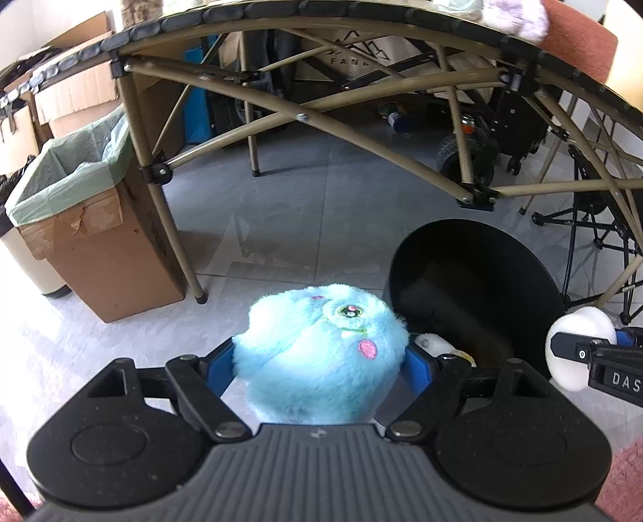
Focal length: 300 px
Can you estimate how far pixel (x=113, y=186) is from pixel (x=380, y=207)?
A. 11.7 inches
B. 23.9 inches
B
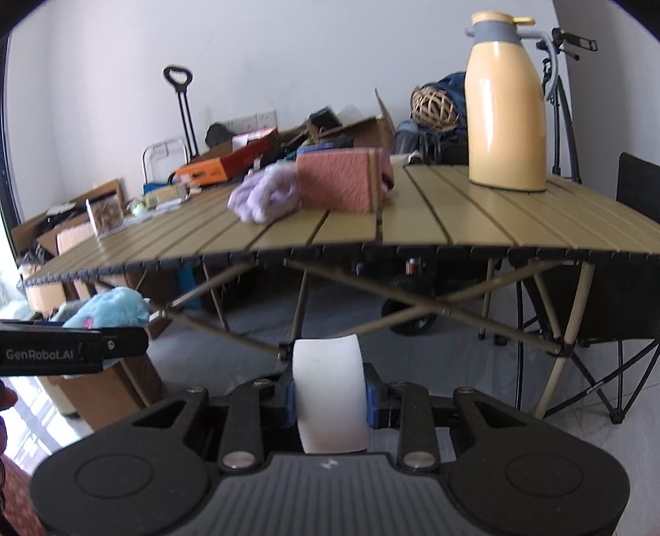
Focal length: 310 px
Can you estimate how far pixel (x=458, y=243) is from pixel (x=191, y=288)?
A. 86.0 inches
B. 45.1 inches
B
